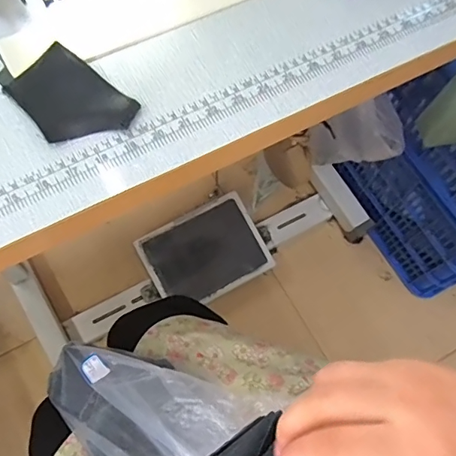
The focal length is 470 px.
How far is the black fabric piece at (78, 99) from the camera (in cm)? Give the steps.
Edges: (0, 74), (140, 109)
Physical span: about 12.0 cm
Apparent span = sqrt((140 - 0)^2 + (109 - 74)^2) = 144 px
Depth = focal length * physical span / apparent span = 470 * 12.0 / 144 = 39.2 cm
